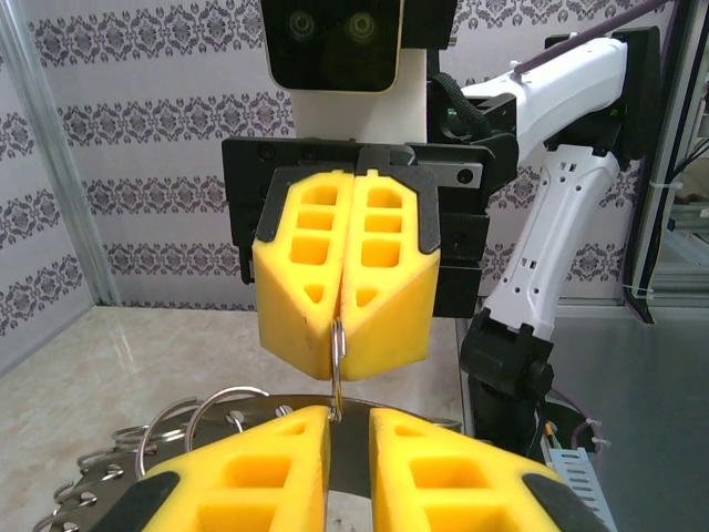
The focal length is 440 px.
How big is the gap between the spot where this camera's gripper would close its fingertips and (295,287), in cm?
3.5

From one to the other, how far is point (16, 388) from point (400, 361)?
2.490 ft

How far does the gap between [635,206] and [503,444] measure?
443 mm

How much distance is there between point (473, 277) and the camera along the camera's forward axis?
17.3 centimetres

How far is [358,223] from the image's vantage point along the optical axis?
4.80 inches

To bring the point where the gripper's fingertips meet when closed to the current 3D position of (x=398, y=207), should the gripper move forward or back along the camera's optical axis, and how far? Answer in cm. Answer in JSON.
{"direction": "forward", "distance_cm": 3.8}

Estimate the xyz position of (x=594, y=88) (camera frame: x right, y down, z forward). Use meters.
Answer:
(0.208, -0.153, 0.363)

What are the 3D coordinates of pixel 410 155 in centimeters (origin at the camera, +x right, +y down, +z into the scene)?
(2.1, -3.8, 14.7)

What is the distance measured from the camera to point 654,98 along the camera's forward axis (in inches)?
15.66

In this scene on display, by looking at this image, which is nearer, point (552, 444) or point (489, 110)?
point (489, 110)

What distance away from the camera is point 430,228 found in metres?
0.120

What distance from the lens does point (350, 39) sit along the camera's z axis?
0.133m

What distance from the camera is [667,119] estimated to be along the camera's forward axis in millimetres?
596

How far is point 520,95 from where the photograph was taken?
1.024 ft

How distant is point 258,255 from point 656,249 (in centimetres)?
75.4

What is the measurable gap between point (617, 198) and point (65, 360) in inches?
36.22

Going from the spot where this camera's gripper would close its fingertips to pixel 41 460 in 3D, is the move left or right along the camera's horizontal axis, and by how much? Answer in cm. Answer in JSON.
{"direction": "left", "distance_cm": 37.1}

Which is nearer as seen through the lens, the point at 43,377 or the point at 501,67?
the point at 501,67

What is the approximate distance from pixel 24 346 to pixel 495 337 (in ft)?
2.556

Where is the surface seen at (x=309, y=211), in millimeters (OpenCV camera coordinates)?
(-11, -17, 125)

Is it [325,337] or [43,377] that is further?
[43,377]

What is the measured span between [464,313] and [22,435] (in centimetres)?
64.1

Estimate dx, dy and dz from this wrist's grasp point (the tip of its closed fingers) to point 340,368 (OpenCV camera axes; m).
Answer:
(-0.002, -0.012, 0.006)

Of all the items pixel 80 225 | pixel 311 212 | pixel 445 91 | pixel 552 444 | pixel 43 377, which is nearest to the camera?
pixel 311 212

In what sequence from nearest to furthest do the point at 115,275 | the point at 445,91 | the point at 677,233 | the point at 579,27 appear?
the point at 445,91 → the point at 579,27 → the point at 115,275 → the point at 677,233

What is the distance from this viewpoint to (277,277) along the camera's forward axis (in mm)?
109

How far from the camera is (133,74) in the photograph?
0.726 m
